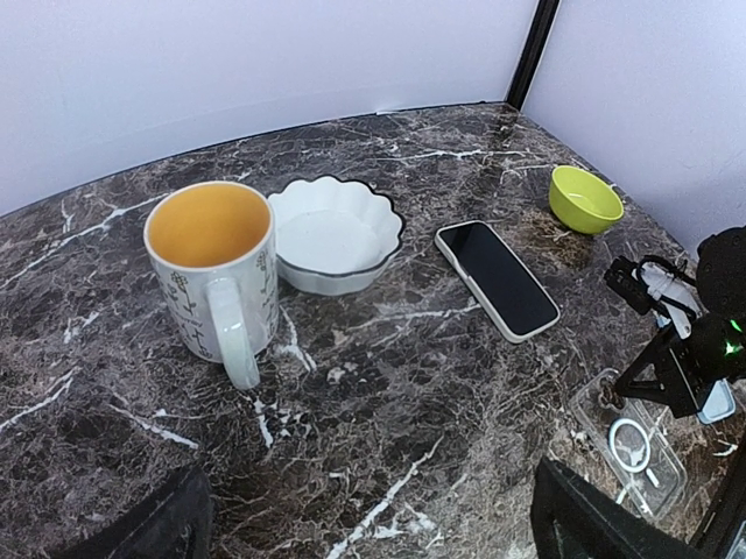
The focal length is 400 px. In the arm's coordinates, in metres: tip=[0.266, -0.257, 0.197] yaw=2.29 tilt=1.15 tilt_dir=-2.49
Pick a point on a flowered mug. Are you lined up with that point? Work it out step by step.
Flowered mug: at (211, 232)
Spot straight below the gripper: (330, 543)
Error right in the picture: about -0.104 m
Error up in the picture: about 0.200 m
Picture right, in the arm's axes = (cos(yaw), sin(yaw)) = (cos(2.29), sin(2.29)) = (-0.659, 0.752)
Picture up, in the arm's axes = (-sin(yaw), cos(yaw)) = (-0.752, -0.659)
Move = error right * picture right + error up * picture up = -0.104 * (-0.659, 0.752) + 0.200 * (-0.752, -0.659) = (-0.082, -0.210) m
New position = tip + move = (0.266, -0.257) + (-0.082, -0.210) = (0.184, -0.467) m
Distance to move = sqrt((-0.082)^2 + (-0.210)^2) = 0.225 m
Lined up (within 0.02 m)? 0.225 >= 0.02, so no
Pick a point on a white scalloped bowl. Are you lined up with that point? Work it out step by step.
White scalloped bowl: at (340, 230)
Spot straight below the gripper: (330, 543)
Error right in the picture: about -0.002 m
Error up in the picture: about 0.293 m
Picture right, in the arm's axes = (cos(yaw), sin(yaw)) = (cos(2.29), sin(2.29)) = (-0.659, 0.752)
Picture up, in the arm's axes = (-sin(yaw), cos(yaw)) = (-0.752, -0.659)
Move = error right * picture right + error up * picture up = -0.002 * (-0.659, 0.752) + 0.293 * (-0.752, -0.659) = (-0.219, -0.195) m
New position = tip + move = (0.266, -0.257) + (-0.219, -0.195) = (0.047, -0.452) m
Distance to move = sqrt((-0.219)^2 + (-0.195)^2) = 0.293 m
Lined up (within 0.02 m)? 0.293 >= 0.02, so no
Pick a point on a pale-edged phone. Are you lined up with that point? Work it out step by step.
Pale-edged phone: at (495, 276)
Spot straight below the gripper: (330, 543)
Error right in the picture: about 0.158 m
Error up in the picture: about 0.246 m
Picture right, in the arm's axes = (cos(yaw), sin(yaw)) = (cos(2.29), sin(2.29)) = (-0.659, 0.752)
Picture up, in the arm's axes = (-sin(yaw), cos(yaw)) = (-0.752, -0.659)
Move = error right * picture right + error up * picture up = 0.158 * (-0.659, 0.752) + 0.246 * (-0.752, -0.659) = (-0.289, -0.043) m
New position = tip + move = (0.266, -0.257) + (-0.289, -0.043) = (-0.023, -0.300) m
Distance to move = sqrt((-0.289)^2 + (-0.043)^2) = 0.292 m
Lined up (within 0.02 m)? 0.292 >= 0.02, so no
